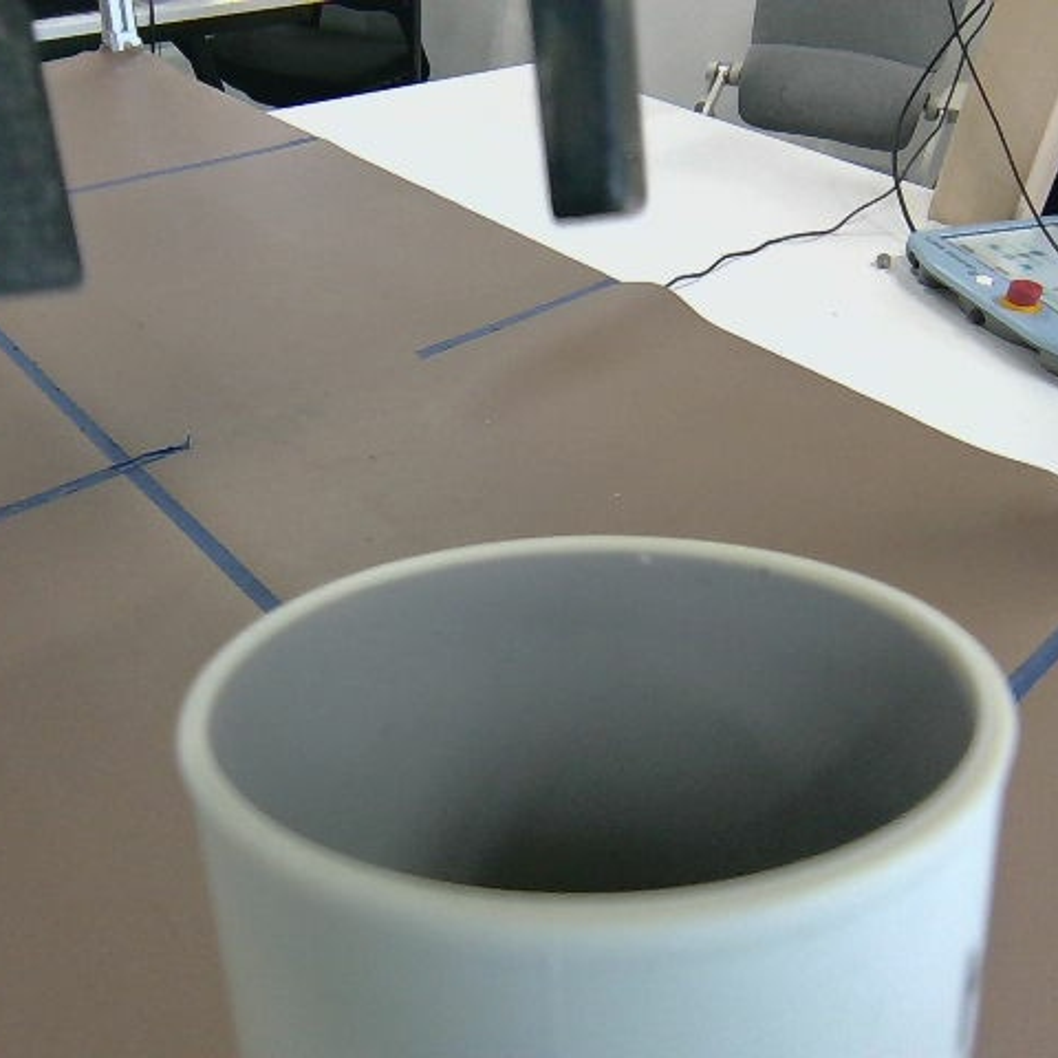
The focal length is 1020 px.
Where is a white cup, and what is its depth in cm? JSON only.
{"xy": [598, 929], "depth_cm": 7.8}
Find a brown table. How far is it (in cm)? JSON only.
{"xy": [1, 726], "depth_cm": 42.1}
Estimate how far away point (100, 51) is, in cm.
124.9
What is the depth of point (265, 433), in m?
0.601
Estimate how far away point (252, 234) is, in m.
0.828
